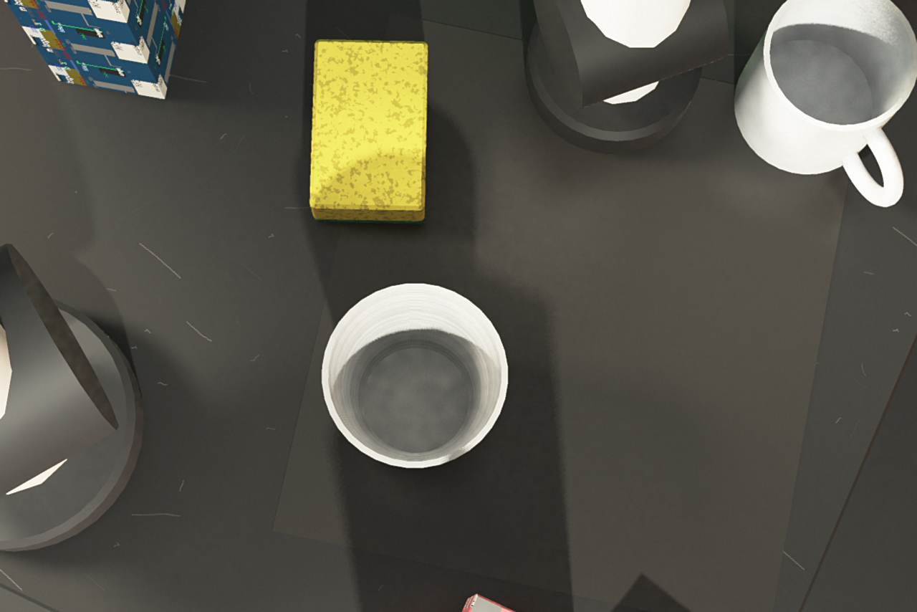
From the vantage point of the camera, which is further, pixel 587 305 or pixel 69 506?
pixel 587 305

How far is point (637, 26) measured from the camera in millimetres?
840

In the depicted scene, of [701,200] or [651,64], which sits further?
[701,200]

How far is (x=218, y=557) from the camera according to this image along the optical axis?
3.073 ft

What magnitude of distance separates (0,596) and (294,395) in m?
0.799

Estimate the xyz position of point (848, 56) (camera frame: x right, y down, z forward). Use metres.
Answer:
(0.220, -0.141, 0.988)

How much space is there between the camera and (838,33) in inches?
38.19

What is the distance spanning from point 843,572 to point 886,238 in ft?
2.473

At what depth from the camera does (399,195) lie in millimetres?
937

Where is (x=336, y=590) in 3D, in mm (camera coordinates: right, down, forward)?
(-65, 152, 935)

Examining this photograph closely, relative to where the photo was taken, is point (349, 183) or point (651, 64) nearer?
point (651, 64)

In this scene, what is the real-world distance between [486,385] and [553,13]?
0.191m

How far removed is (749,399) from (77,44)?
1.331 feet

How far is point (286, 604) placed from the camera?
3.060 feet

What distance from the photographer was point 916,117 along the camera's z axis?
98.8 cm

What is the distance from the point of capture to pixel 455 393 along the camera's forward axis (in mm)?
950

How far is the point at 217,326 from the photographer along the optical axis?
0.959m

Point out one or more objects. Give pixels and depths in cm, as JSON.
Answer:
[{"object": "mug", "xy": [829, 85], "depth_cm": 98.5}]
